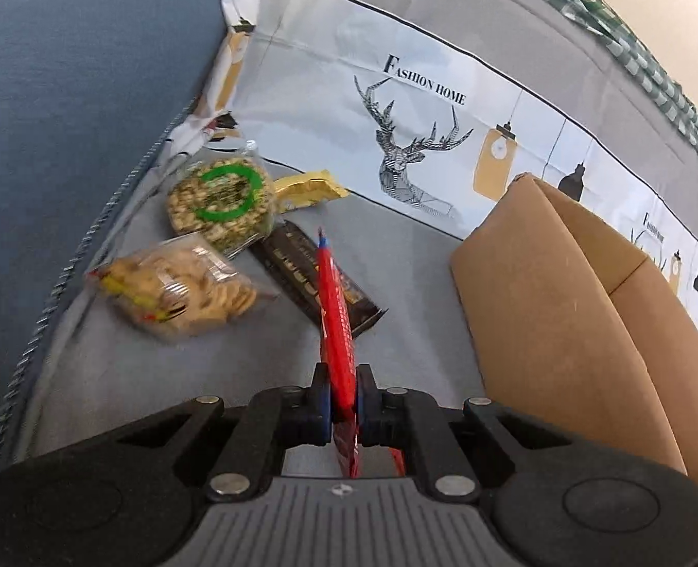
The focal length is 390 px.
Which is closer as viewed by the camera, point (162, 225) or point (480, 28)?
point (162, 225)

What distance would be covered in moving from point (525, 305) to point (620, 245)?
0.242m

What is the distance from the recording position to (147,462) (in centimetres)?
6.0

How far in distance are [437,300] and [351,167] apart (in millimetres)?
206

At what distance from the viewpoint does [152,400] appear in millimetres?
176

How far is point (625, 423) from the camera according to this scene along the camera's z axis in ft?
0.559

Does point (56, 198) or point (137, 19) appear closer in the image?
point (56, 198)

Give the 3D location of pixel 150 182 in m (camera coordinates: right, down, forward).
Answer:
(-0.162, -0.082, 0.274)

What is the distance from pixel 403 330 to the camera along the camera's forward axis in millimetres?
301

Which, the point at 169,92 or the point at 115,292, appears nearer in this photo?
the point at 115,292

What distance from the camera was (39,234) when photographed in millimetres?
122

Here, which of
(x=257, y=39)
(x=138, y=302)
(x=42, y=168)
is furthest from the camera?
(x=257, y=39)

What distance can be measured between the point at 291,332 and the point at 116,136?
6.68 inches

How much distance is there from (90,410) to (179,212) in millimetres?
155

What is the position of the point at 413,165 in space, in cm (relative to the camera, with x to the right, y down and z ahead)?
(9.0, -16.5, 51.5)

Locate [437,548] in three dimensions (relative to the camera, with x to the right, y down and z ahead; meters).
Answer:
(0.013, 0.038, 0.044)

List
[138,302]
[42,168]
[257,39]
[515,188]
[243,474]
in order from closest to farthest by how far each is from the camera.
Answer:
[243,474] < [42,168] < [138,302] < [515,188] < [257,39]

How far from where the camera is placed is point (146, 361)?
19.0 centimetres

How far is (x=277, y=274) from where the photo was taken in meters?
0.274

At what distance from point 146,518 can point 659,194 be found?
95.5cm

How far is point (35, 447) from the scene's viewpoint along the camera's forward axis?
12.1 cm

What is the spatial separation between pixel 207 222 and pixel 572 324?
0.264 meters

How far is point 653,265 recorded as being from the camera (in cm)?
40.6
